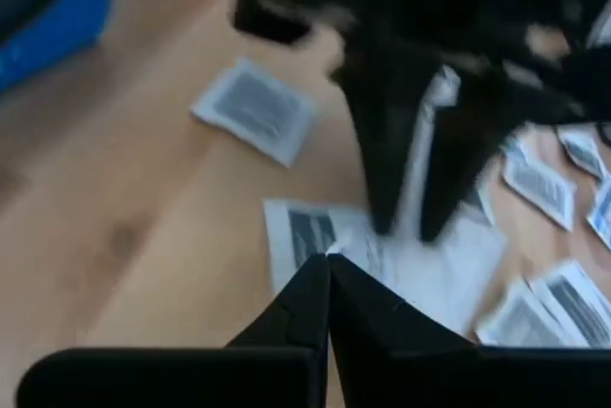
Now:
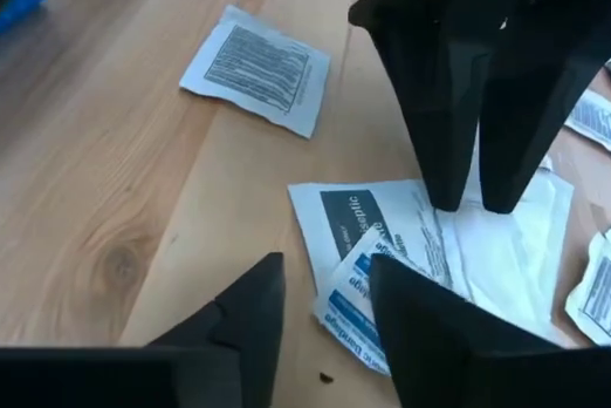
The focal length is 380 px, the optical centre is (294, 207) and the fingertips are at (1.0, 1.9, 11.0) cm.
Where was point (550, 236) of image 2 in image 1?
[477, 274]
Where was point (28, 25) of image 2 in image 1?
[84, 51]
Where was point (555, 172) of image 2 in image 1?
[495, 227]
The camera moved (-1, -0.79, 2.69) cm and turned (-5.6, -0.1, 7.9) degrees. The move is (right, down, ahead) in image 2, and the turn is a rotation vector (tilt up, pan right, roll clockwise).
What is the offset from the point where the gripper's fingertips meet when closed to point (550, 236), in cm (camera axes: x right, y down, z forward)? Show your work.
In image 1: (477, 274)
Lens distortion: small
Corrected for the turn = (477, 274) rotated by (5.6, 0.1, -7.9) degrees = (481, 211)
Shift in x = 481 − 550 = -69 px
Pixels from centre = 481 − 294 = 187 px
Depth = (focal length × move right − pixels from centre × move ahead) ÷ shift = (380 × (-1) − 187 × 2.69) ÷ (-69) = (-380 − 503.03) ÷ (-69) = -883.03 ÷ (-69) = 12.8 cm
Right of the camera ≈ 8.8 cm
Down from the camera ≈ 1.0 cm
Offset = (right, down, depth) − fingertips = (8.8, 1.0, 12.8) − (1.0, 1.9, 11.0) = (7.8, -0.9, 1.8) cm
Between the fingers? no
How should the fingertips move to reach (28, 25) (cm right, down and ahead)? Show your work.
In image 1: (84, 51)
Lens distortion: small
Corrected for the turn = (84, 51) rotated by (5.6, 0.1, -7.9) degrees = (53, 38)
Shift in x = 53 − 28 = 25 px
Pixels from centre = 53 − 294 = -241 px
Depth = (focal length × move right − pixels from centre × move ahead) ÷ shift = (380 × (-1) − (-241) × 2.69) ÷ 25 = (-380 − (-648.29)) ÷ 25 = 268.29 ÷ 25 = 10.7 cm
Right of the camera = (x − centre x) × depth ÷ focal length = (28 − 294) × 10.7 ÷ 380 = -7.5 cm
Down from the camera = (y − centre y) × depth ÷ focal length = (25 − 207) × 10.7 ÷ 380 = -5.1 cm
Offset = (right, down, depth) − fingertips = (-7.5, -5.1, 10.7) − (1.0, 1.9, 11.0) = (-8.5, -7.0, -0.3) cm
Between the fingers? no
